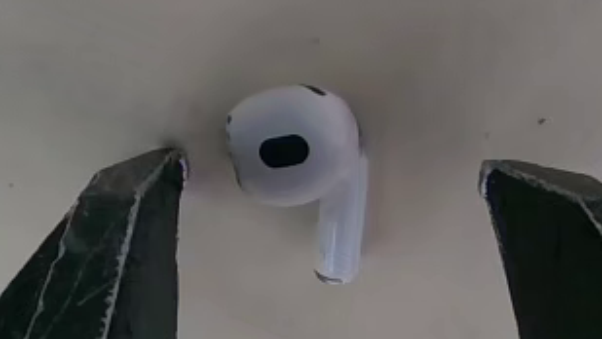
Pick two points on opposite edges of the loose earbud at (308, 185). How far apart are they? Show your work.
Actual size: about 1.5 cm
Opposite edges: (261, 201), (366, 166)
Size in the image = sqrt((366 - 261)^2 + (201 - 166)^2) = 111 px
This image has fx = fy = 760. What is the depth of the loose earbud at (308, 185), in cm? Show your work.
Distance from the camera = focal length * actual size / size in the image = 760 * 1.5 / 111 = 10.3 cm
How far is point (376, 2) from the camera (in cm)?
9.6
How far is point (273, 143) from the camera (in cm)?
9.8
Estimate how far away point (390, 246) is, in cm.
10.7
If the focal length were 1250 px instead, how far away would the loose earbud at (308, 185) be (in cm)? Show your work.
Distance from the camera = focal length * actual size / size in the image = 1250 * 1.5 / 111 = 16.9 cm
